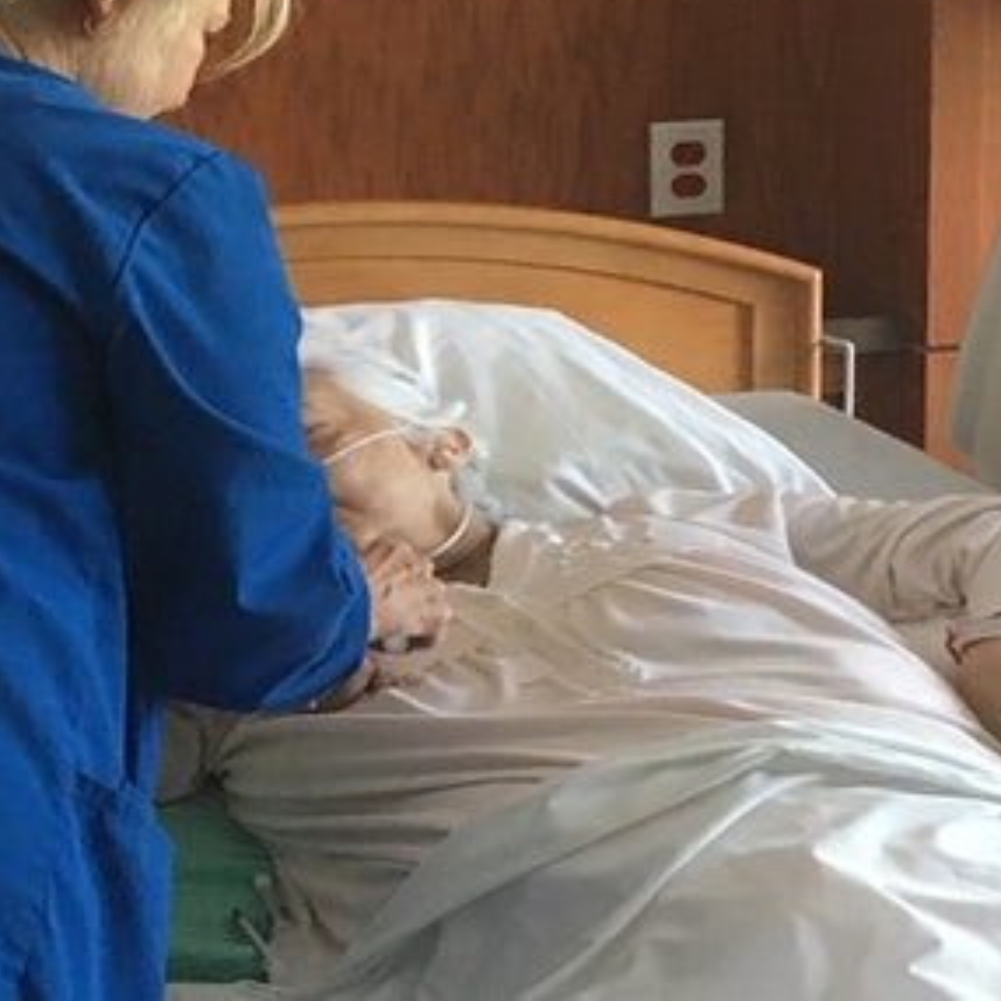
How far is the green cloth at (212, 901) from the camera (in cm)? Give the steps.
Edge pixels: (213, 797), (220, 984)
Real size ≈ 12.3 cm
Size in the image = √((220 − 213)² + (984 − 797)²) = 187 px
Focal length ≈ 2220 px
Distance from the camera = focal length × real size / size in the image = 2220 × 12.3 / 187 = 146.0 cm
